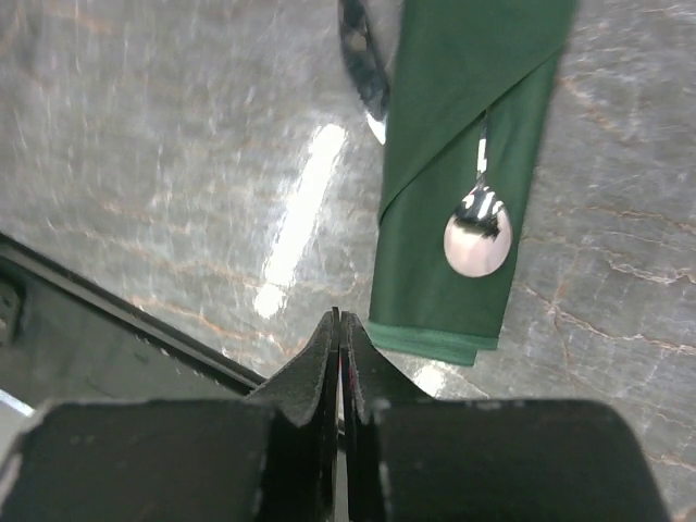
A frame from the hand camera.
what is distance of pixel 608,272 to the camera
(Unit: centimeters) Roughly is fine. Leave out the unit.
24

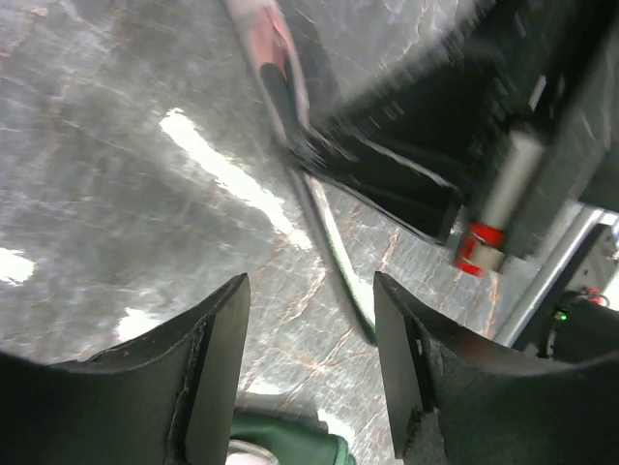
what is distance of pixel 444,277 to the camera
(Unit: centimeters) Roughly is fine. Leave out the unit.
26

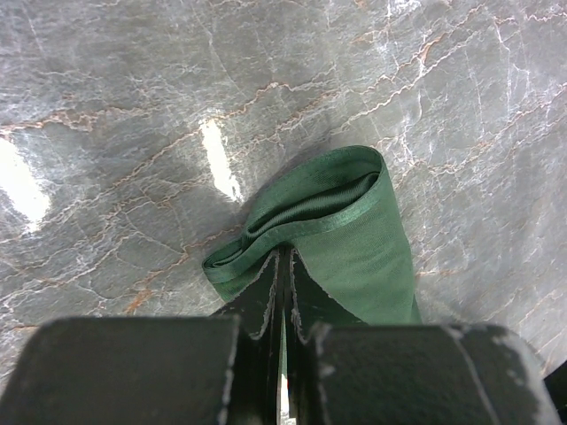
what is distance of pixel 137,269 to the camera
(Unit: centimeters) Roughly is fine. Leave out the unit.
13

